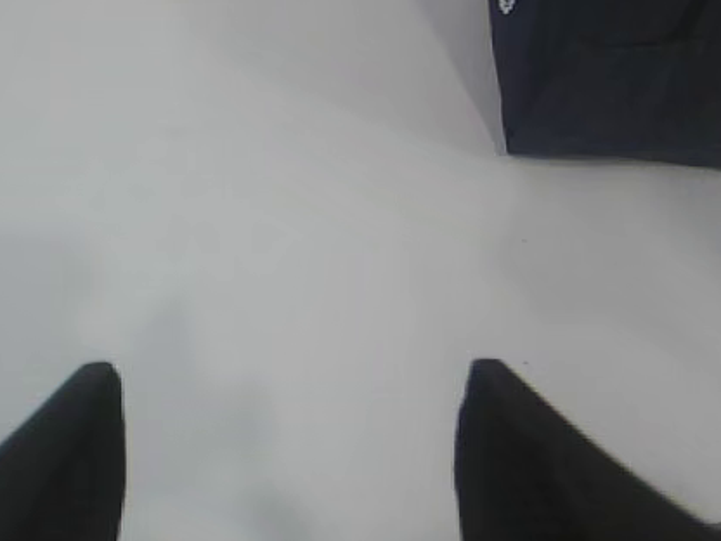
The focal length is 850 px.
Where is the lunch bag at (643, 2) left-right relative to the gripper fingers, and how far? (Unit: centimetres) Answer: right 15.3
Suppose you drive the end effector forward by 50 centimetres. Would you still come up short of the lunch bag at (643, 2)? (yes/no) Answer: No
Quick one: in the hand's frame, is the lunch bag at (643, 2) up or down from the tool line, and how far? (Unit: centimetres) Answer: up 2.0
